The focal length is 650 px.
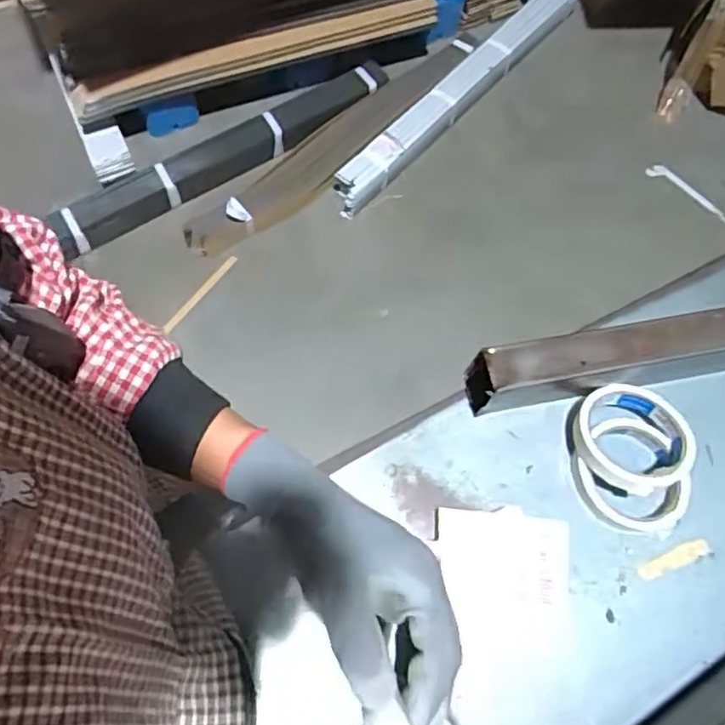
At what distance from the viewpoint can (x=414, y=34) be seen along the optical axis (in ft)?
5.60

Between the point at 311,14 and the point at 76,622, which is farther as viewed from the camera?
the point at 311,14

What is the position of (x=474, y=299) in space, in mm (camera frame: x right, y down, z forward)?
(267, -160, 1601)

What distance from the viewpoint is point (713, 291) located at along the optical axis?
0.70 metres

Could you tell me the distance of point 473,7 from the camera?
1.80 m

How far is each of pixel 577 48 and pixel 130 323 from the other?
1.93 metres

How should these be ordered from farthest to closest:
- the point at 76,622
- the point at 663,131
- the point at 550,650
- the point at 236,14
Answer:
the point at 663,131, the point at 236,14, the point at 550,650, the point at 76,622

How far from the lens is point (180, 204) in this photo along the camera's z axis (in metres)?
1.59

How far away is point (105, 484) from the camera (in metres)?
0.27

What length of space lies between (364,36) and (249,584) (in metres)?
1.54

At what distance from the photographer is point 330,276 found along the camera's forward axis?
5.323 feet

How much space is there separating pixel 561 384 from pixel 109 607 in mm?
434

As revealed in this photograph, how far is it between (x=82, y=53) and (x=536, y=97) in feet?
4.31

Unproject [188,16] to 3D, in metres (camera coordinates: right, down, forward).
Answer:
(-0.439, -0.873, 1.520)

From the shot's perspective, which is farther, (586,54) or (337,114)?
(586,54)

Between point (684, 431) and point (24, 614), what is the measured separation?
53.6 cm

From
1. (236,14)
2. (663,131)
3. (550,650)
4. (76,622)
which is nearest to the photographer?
(76,622)

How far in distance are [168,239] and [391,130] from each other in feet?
2.10

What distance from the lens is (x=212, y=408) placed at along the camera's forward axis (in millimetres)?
383

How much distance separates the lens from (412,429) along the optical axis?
2.001 ft

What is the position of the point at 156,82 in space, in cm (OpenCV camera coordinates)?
(-53.3, -72.5, 156.5)

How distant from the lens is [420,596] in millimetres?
329

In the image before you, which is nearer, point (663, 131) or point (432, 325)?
point (432, 325)
